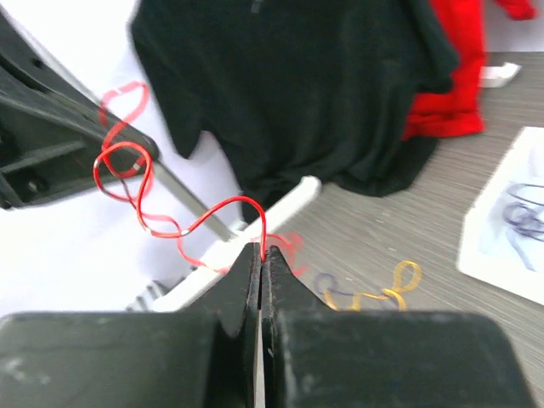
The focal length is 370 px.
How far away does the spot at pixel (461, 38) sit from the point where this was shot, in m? 0.563m
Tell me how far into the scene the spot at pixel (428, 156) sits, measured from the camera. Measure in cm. 57.9cm
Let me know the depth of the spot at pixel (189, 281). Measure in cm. 66.5cm
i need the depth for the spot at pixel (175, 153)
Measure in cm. 69.3cm
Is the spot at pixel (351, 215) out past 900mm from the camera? No
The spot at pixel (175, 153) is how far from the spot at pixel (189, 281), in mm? 241mm
